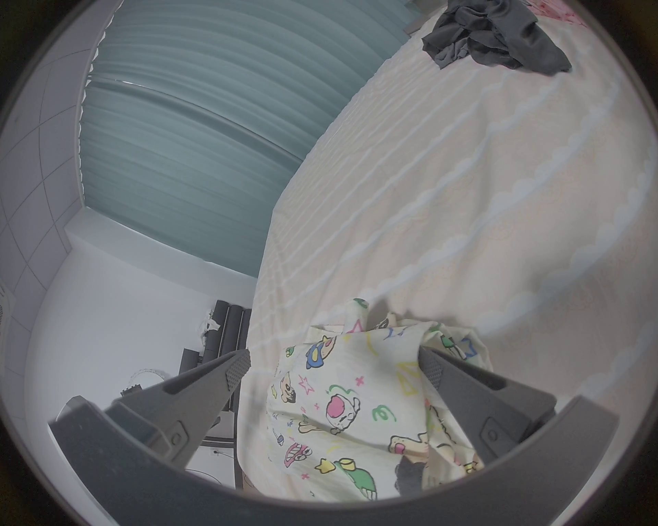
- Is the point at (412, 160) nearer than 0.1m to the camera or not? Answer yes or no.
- no
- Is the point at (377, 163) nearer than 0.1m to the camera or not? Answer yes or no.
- no
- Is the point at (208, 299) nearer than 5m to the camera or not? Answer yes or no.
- yes
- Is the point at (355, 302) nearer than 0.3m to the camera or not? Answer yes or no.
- yes
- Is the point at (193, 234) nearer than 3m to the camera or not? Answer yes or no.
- yes
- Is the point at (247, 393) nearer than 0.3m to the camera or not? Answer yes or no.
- no
